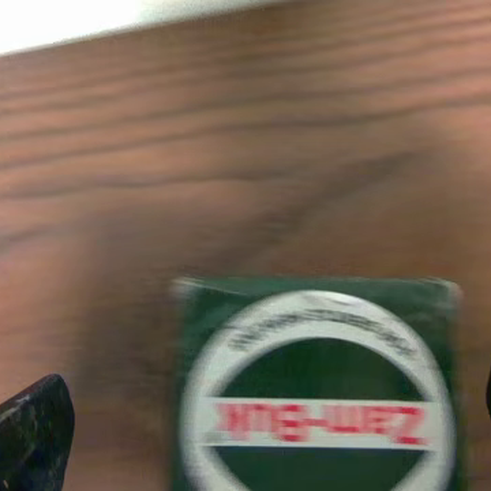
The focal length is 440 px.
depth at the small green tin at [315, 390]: 9.3 cm
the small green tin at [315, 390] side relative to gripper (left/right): right
